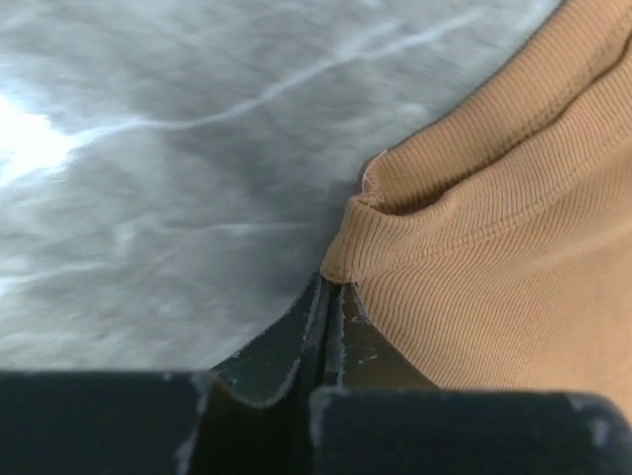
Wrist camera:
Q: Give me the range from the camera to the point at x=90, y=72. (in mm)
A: 116
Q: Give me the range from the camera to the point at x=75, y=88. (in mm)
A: 117
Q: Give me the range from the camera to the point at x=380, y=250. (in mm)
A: 148
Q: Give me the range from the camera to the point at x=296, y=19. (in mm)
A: 122
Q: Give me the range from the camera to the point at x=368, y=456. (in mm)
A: 31
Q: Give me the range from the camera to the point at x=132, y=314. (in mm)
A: 143
